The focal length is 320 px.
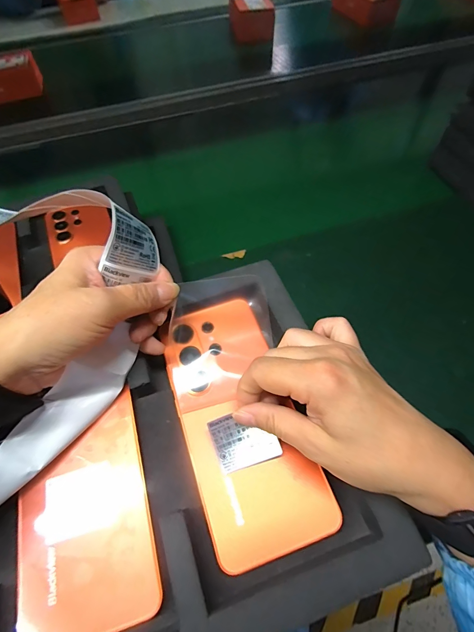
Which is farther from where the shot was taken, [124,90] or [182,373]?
[124,90]

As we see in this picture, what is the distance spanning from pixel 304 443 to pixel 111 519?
12.5 centimetres

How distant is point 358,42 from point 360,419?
45.06 inches

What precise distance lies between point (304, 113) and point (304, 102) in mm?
50

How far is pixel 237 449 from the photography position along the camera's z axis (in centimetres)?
20.6

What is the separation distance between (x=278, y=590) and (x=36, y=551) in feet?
0.46

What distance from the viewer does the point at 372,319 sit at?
424 mm

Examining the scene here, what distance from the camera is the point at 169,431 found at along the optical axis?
229mm

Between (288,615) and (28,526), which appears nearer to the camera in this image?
(288,615)

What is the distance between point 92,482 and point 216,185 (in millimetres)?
1724

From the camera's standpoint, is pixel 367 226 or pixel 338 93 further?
pixel 338 93

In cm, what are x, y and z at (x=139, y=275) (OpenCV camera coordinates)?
(-6.4, -2.6, 20.9)

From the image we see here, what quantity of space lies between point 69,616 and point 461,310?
496 mm

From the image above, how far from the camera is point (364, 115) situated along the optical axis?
1.55 m

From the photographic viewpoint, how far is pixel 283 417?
19.0 centimetres

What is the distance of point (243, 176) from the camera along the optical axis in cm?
171.9

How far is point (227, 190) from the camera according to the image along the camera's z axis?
174.4cm

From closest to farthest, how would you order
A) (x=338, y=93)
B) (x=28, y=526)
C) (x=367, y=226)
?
1. (x=28, y=526)
2. (x=367, y=226)
3. (x=338, y=93)

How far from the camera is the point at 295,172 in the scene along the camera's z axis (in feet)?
5.74

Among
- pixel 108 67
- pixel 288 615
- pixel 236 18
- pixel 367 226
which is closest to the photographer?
pixel 288 615

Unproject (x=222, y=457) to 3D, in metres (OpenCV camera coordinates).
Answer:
(-0.010, 0.091, 0.205)

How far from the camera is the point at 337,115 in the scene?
156.1 cm

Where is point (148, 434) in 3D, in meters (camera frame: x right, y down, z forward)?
(-0.063, 0.084, 0.228)
